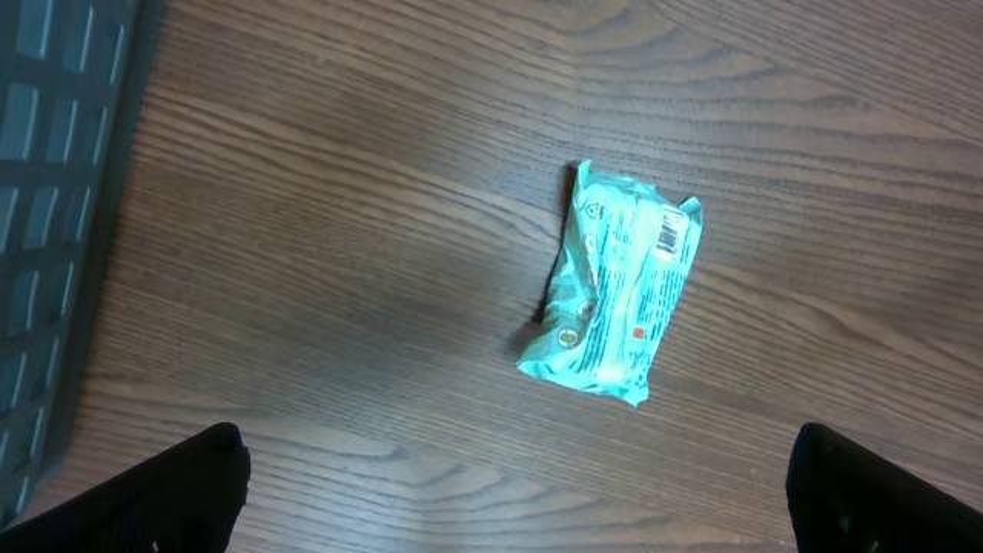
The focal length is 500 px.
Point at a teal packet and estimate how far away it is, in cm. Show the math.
Pixel: (630, 232)
Edges: (581, 390), (644, 184)
Span in the image = sqrt((644 - 581)^2 + (390 - 184)^2) = 215 px
True span: about 11.9 cm
Depth = focal length * true span / span in the image = 500 * 11.9 / 215 = 27.7 cm
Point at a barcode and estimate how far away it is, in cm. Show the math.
Pixel: (673, 217)
Edges: (667, 256), (677, 211)
Span in the image = sqrt((677 - 667)^2 + (256 - 211)^2) = 46 px
True span: about 2.5 cm
Depth = focal length * true span / span in the image = 500 * 2.5 / 46 = 27.2 cm
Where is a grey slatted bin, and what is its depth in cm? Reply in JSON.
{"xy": [77, 43], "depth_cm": 18.9}
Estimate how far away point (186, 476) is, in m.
0.077
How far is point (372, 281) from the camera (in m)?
0.287
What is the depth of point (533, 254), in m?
0.292
